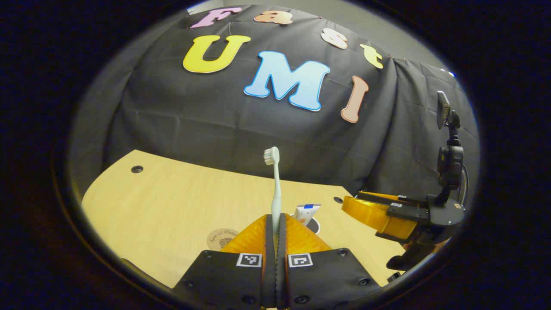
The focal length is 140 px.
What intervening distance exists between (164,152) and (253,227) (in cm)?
75.7

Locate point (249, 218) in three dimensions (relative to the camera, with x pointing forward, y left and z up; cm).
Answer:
(37.7, 7.8, -20.0)

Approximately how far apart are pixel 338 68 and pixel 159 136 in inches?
43.81

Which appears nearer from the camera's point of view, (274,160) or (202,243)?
(274,160)

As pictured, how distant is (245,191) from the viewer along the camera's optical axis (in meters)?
0.506

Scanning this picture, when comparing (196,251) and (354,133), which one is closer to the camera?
(196,251)

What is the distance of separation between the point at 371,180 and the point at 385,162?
18.0cm

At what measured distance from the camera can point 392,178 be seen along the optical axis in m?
0.634

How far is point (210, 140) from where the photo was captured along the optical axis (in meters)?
0.637

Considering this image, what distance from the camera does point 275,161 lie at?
17.6 cm

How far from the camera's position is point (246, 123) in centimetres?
65.9

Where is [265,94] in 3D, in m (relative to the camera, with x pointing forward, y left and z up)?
(0.623, 0.052, 0.377)

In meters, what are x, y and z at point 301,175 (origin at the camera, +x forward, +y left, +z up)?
(0.836, -0.160, -0.108)

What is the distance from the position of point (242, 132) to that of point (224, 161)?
7.76 inches

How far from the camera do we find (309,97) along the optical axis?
2.164ft

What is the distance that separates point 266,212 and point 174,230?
11.72 inches

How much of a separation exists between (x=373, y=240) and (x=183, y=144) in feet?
3.357

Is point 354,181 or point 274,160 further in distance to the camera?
point 354,181

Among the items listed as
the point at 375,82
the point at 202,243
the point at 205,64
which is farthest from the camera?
the point at 375,82

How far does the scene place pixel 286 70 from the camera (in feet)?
1.908

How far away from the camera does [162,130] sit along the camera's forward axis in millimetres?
527

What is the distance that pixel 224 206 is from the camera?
15.43 inches

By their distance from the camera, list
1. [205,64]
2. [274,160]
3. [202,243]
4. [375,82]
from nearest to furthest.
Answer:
[274,160] < [202,243] < [205,64] < [375,82]
